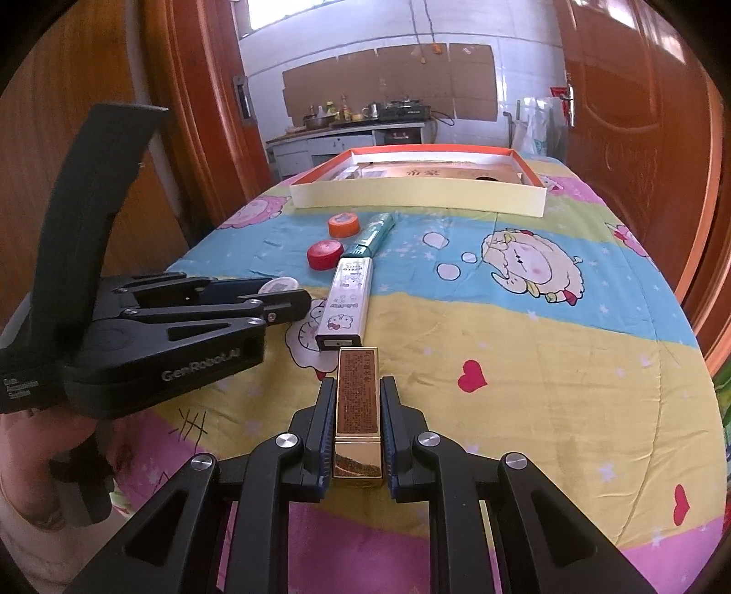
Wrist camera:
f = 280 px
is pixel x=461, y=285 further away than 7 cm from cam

Yes.

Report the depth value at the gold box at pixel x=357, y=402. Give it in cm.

Approx. 10.5 cm.

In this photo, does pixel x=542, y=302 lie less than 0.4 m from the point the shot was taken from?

Yes.

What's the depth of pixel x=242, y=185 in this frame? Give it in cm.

Approx. 39.8 cm.

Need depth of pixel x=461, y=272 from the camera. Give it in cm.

Approx. 18.8 cm.

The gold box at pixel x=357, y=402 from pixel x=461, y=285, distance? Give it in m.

Approx. 0.112 m.

